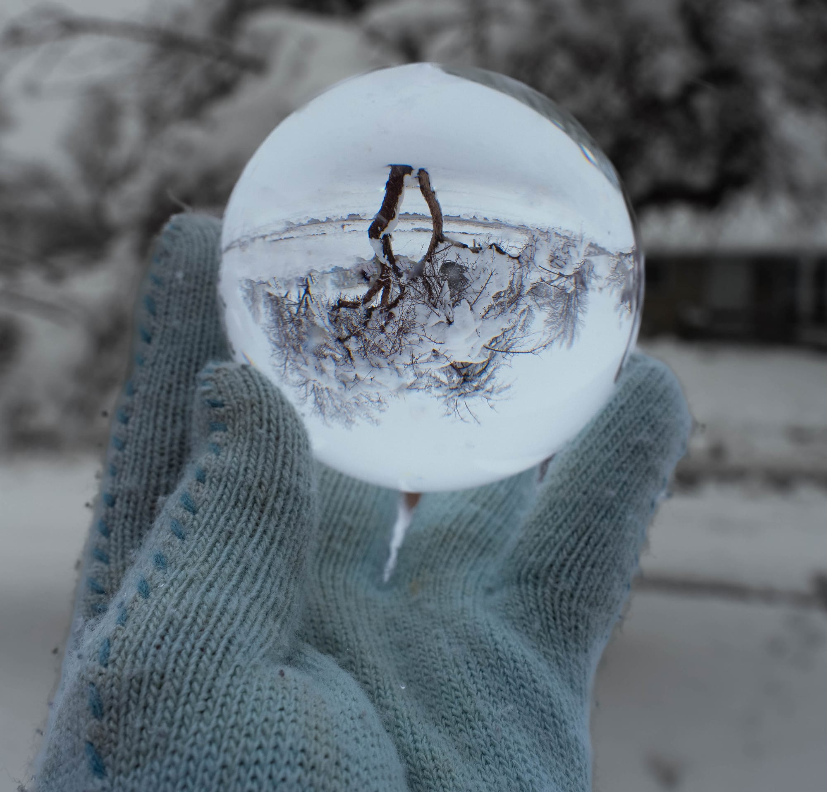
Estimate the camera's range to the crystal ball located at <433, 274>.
Around 19.8 cm
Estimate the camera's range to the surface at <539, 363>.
Around 20.5 cm
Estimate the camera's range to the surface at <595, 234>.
Around 20.8 cm
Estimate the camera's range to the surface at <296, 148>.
Around 21.0 cm
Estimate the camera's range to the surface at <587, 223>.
Around 20.7 cm
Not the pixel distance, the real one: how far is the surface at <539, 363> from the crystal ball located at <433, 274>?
Around 2.7 cm
